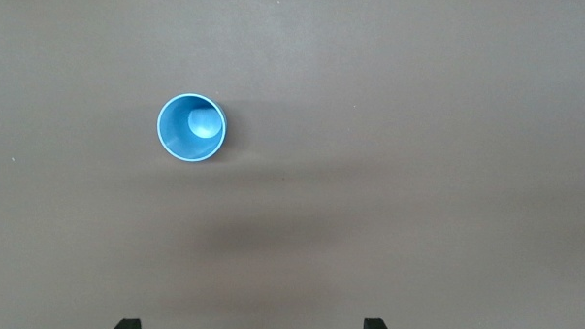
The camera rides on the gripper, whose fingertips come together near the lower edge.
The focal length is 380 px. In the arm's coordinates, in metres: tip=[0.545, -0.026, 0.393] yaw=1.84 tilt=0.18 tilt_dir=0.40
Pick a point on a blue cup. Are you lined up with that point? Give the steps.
Blue cup: at (191, 121)
Spot straight below the gripper: (263, 154)
Gap right in the picture ≈ -0.102 m
Gap up in the picture ≈ 0.049 m
Picture right, in the arm's axes = (cos(yaw), sin(yaw)) = (cos(1.84), sin(1.84)) = (-0.266, 0.964)
Picture up, in the arm's axes = (-sin(yaw), cos(yaw)) = (-0.964, -0.266)
Move = gap right × picture right + gap up × picture up = -0.102 × (-0.266, 0.964) + 0.049 × (-0.964, -0.266) = (-0.020, -0.111) m
Target = tip + move = (0.545, -0.026) + (-0.020, -0.111) = (0.525, -0.137) m
Distance to move = √((-0.020)² + (-0.111)²) = 0.113 m
Lined up (within 0.02 m)? 0.113 ≥ 0.02, so no
